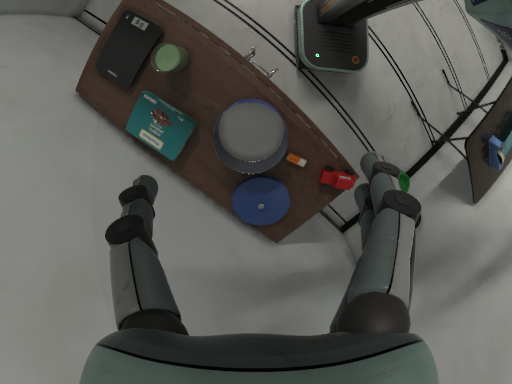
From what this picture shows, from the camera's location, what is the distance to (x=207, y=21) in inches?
40.58

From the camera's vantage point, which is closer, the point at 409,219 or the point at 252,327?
the point at 409,219

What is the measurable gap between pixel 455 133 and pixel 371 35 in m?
1.199

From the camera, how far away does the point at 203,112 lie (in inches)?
22.34

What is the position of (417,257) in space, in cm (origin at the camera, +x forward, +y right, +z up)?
(111.3, 113.4, -46.0)

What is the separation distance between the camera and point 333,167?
25.88 inches

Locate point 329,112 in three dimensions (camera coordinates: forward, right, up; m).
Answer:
(1.364, 0.527, 0.570)

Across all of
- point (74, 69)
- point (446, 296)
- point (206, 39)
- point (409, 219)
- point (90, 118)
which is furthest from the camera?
point (446, 296)

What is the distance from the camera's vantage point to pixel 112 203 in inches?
16.66

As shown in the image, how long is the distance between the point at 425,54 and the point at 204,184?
191.3cm

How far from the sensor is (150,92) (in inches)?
20.57

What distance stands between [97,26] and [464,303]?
314.5 centimetres

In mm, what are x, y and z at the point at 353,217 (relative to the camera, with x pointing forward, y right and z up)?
(1852, 936, -245)

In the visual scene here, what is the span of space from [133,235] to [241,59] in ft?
1.844

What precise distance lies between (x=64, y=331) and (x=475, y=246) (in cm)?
179.9

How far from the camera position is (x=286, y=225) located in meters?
0.787

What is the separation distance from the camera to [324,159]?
2.110 ft

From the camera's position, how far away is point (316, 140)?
0.610 metres

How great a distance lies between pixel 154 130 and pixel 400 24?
5.890ft

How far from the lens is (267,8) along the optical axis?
38.86 inches

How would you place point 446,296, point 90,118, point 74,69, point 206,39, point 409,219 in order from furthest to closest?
point 446,296 > point 74,69 > point 90,118 > point 206,39 > point 409,219

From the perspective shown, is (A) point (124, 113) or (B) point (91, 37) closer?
(A) point (124, 113)

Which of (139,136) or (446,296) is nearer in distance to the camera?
(139,136)
